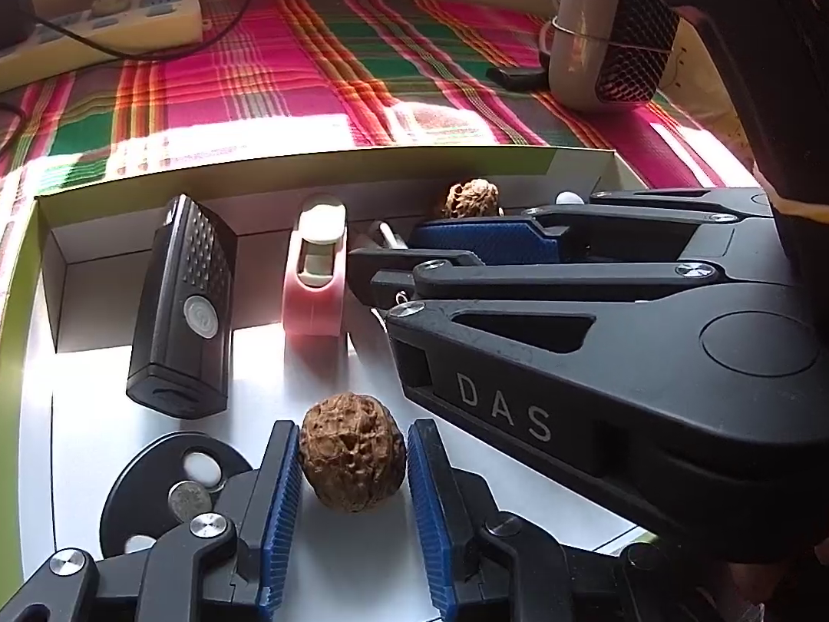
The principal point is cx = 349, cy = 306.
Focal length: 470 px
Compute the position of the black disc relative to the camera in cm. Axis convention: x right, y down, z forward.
(-4.7, 4.2, 9.0)

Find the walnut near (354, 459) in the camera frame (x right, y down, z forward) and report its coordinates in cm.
(0.0, 3.3, 10.5)

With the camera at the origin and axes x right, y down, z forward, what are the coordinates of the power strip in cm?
(-13.4, -20.4, 26.1)

